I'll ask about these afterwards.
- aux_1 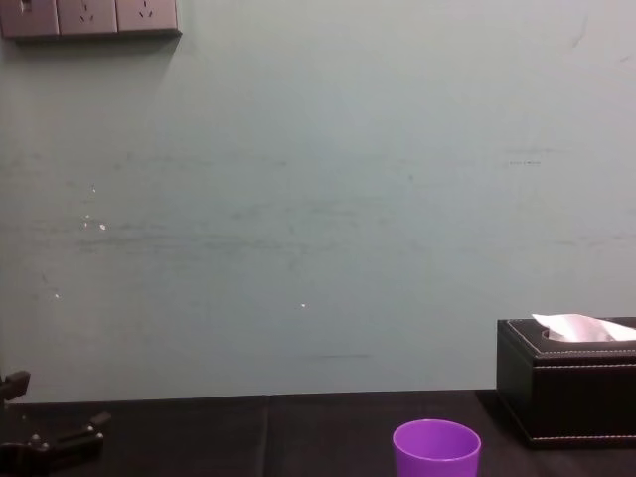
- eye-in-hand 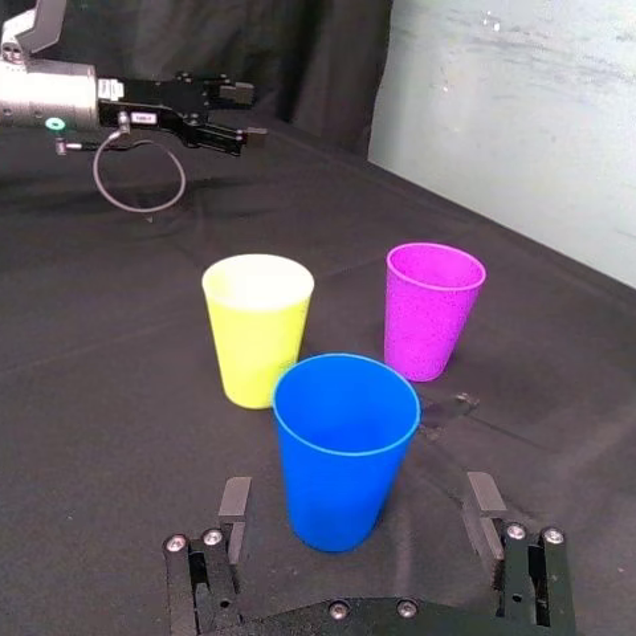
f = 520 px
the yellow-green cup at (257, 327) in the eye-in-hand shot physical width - 0.05 m.
